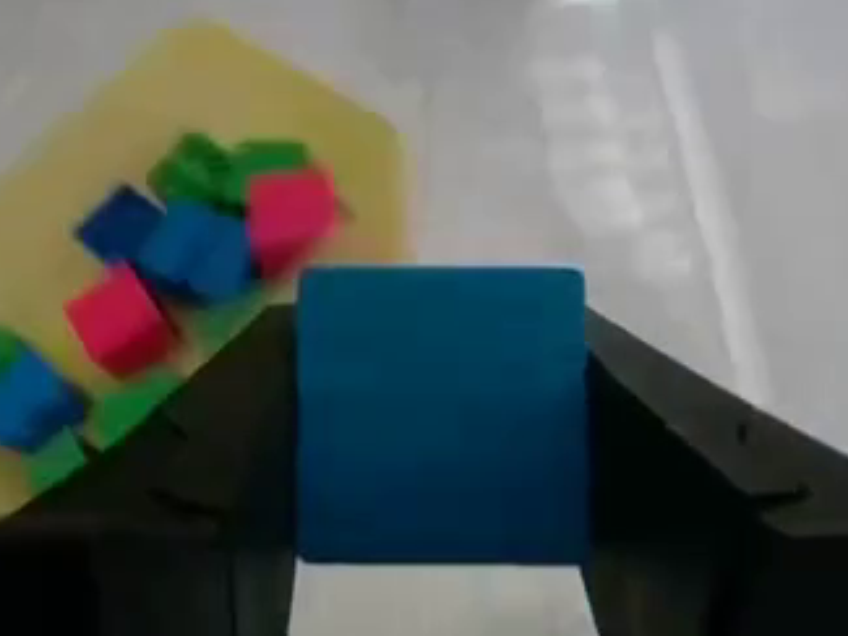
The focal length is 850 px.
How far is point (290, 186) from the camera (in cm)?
30.5
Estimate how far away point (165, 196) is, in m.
0.36
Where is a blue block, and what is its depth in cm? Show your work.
Position in the image: (442, 347)
Endpoints: (442, 269), (442, 561)
Size in the image = 561 - 269 = 292 px
True size ≈ 2.9 cm
Distance = focal length × true size / size in the image = 850 × 2.9 / 292 = 8.4 cm
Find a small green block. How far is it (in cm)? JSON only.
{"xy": [48, 457], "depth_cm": 30.1}
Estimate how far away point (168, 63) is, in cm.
42.1
